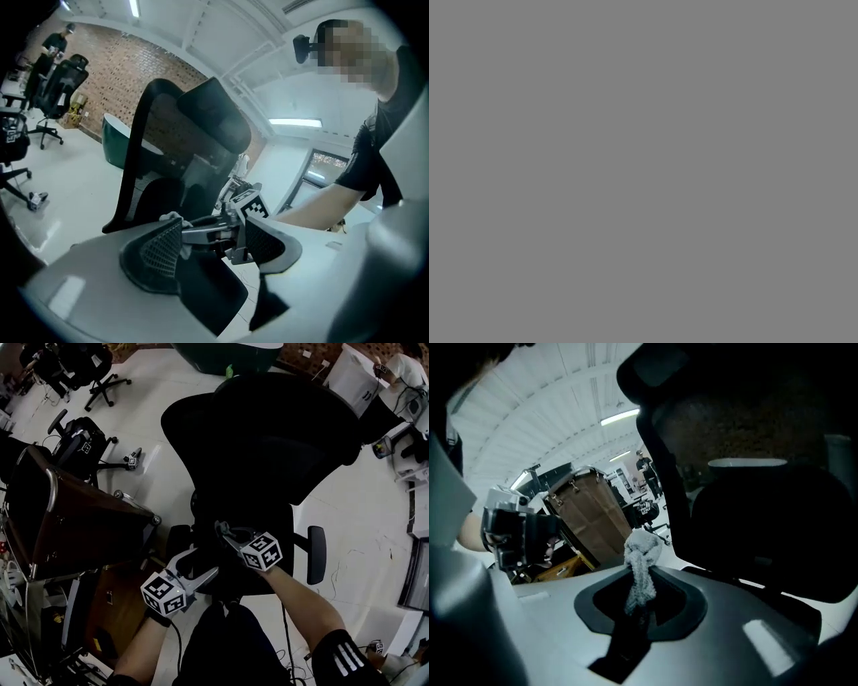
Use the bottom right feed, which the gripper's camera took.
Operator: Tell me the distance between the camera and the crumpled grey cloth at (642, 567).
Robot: 0.10 m
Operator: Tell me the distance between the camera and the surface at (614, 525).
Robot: 0.57 m
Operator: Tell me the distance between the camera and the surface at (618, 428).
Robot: 2.74 m
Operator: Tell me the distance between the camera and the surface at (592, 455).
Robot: 3.52 m
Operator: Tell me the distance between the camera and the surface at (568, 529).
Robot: 0.50 m
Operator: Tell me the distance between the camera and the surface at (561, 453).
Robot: 2.33 m
